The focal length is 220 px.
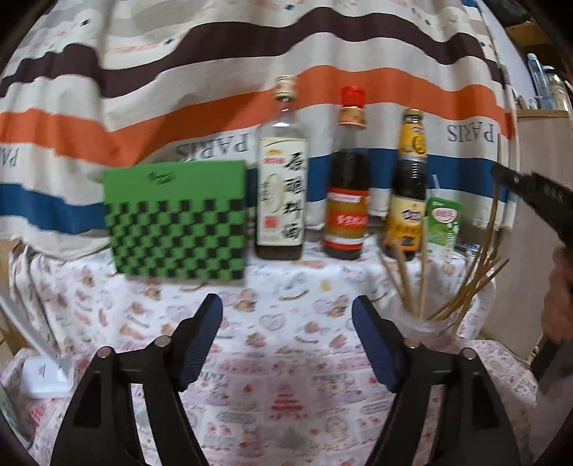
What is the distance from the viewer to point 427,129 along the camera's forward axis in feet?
0.945

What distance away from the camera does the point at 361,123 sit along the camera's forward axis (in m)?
0.260

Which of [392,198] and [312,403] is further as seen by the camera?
[392,198]

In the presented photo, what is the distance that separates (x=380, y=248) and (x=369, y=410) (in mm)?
263

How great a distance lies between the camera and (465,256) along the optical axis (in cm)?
32.4

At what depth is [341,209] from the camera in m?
0.290

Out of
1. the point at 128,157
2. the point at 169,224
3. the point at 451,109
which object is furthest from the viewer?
the point at 451,109

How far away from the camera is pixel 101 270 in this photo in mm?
235

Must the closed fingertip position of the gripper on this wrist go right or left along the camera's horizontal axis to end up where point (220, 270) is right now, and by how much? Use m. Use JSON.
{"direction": "left", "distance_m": 0.071}

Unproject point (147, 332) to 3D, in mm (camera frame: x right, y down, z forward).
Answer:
(-213, 144, 269)

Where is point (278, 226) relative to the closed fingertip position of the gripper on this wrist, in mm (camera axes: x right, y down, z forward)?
(-9, -52, 151)

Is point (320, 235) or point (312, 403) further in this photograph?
point (320, 235)

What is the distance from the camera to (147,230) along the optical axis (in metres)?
0.208

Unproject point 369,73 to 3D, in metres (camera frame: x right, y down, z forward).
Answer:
(0.136, -0.268, 0.261)

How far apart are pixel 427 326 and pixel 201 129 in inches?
16.86

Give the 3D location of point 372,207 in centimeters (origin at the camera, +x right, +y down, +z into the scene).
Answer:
(14.2, -5.2, 33.3)

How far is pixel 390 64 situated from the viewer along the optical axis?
233 millimetres

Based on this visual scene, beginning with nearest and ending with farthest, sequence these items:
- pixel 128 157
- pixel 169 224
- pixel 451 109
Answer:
pixel 169 224 < pixel 128 157 < pixel 451 109

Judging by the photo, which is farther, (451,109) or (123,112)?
(451,109)

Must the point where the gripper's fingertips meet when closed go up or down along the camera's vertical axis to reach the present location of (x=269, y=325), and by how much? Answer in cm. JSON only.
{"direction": "down", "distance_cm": 8.5}

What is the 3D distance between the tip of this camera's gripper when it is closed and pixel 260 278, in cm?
14.1

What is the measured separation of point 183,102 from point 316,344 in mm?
405

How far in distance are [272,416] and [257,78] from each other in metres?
0.472

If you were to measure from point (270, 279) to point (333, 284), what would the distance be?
8.4 cm

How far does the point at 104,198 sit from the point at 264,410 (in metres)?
0.312

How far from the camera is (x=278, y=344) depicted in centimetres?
30.5

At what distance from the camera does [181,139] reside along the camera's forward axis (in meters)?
0.292
